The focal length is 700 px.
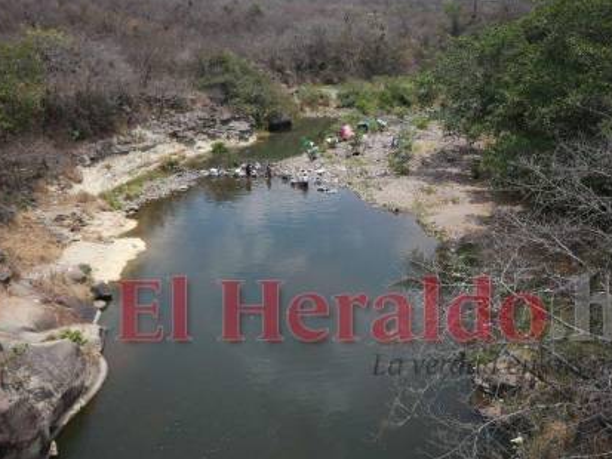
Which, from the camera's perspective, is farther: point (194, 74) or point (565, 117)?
point (194, 74)

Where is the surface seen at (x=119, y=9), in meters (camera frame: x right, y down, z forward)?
(-12.74, -15.01, 47.20)

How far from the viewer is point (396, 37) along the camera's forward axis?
175ft

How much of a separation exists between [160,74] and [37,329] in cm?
2483

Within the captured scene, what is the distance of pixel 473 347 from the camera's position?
371 inches

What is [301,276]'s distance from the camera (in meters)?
19.4

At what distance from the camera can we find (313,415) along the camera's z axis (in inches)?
531

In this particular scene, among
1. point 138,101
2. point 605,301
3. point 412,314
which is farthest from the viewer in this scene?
point 138,101

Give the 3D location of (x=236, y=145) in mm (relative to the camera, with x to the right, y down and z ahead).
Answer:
(-3508, -4209, 34963)

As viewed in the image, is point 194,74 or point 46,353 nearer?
point 46,353

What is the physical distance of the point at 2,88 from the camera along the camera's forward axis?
963 inches

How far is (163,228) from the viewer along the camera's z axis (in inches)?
933

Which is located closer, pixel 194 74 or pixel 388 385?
pixel 388 385

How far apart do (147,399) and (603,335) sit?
871 cm

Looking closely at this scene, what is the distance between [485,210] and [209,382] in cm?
1301

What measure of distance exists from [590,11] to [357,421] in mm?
12658

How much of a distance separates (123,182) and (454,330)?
755 inches

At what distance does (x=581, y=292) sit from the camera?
30.1 ft

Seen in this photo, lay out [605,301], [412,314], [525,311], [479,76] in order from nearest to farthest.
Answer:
[605,301] < [525,311] < [412,314] < [479,76]

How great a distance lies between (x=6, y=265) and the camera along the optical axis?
56.0ft

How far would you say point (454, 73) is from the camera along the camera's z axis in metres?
28.3

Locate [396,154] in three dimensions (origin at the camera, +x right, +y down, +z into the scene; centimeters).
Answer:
(391, -325, 3035)

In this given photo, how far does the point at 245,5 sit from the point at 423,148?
30302 millimetres
